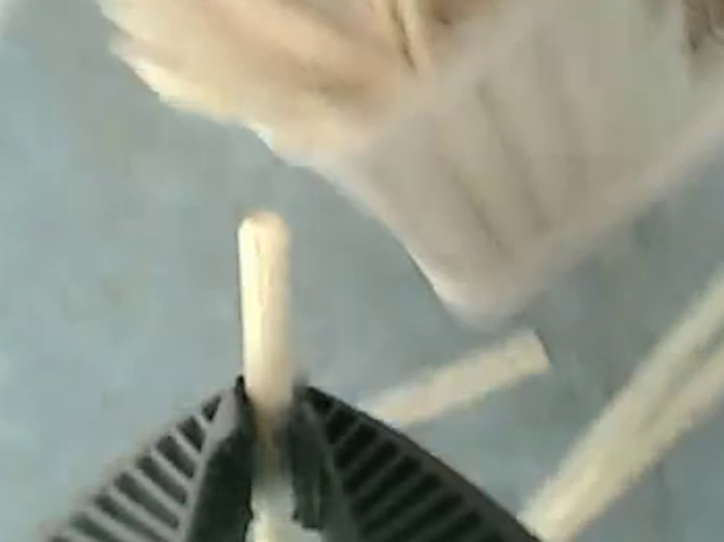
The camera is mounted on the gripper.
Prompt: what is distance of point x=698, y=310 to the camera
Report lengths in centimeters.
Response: Roughly 31.0 centimeters

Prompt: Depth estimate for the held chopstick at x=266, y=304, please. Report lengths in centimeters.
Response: Roughly 12.3 centimeters

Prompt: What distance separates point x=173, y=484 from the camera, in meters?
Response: Roughly 0.104 meters

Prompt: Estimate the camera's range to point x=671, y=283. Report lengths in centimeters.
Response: Roughly 31.5 centimeters

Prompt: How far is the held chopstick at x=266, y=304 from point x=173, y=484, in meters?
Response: Roughly 0.028 meters

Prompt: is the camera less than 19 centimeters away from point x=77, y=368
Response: Nope

